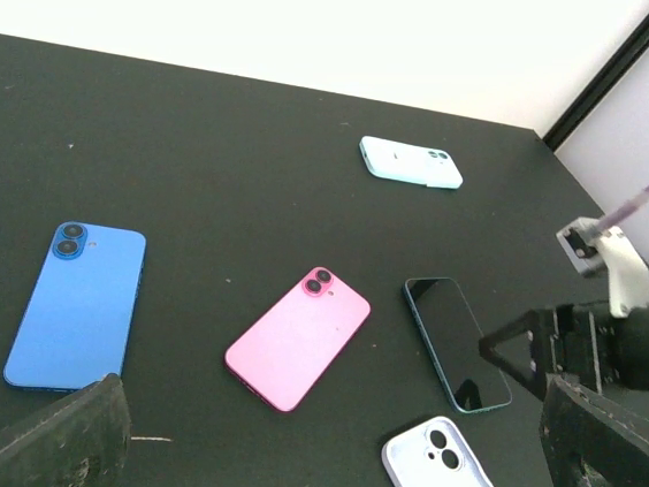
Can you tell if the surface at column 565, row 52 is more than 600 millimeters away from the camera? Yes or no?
yes

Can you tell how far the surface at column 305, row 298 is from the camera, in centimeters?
41.5 centimeters

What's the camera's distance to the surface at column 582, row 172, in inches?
35.3 inches

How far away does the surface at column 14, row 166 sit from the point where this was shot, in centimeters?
40.9 centimeters

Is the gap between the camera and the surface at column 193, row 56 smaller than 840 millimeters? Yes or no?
yes

